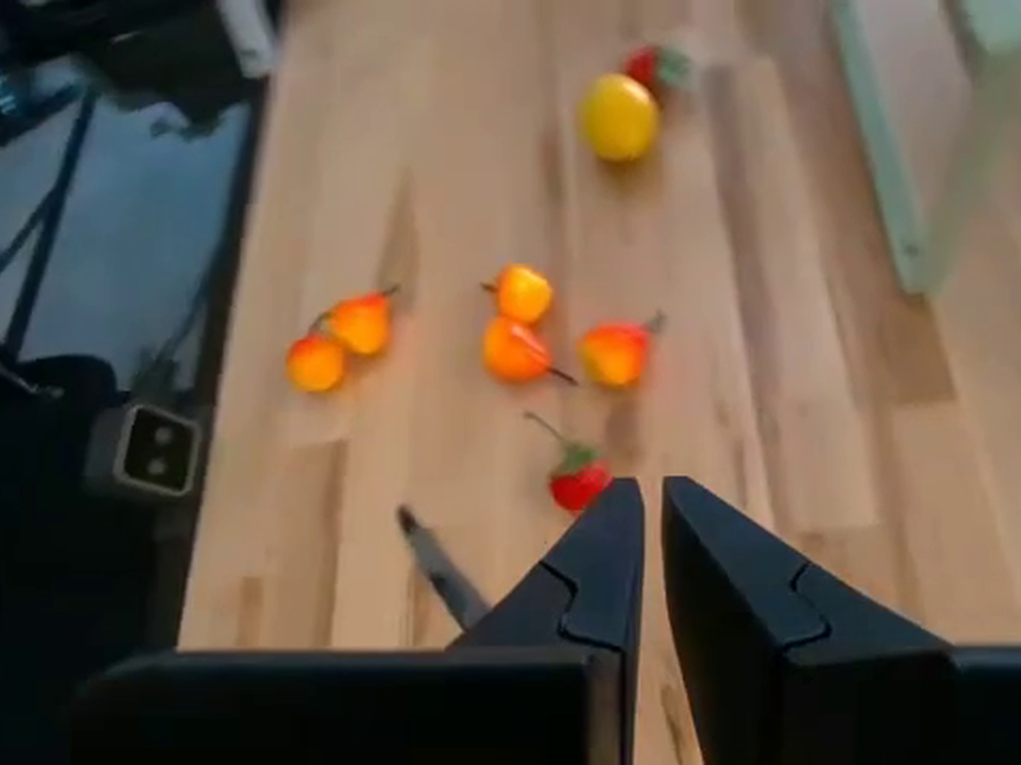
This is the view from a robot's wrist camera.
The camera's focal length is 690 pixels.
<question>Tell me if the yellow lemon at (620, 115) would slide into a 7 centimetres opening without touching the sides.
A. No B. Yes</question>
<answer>B</answer>
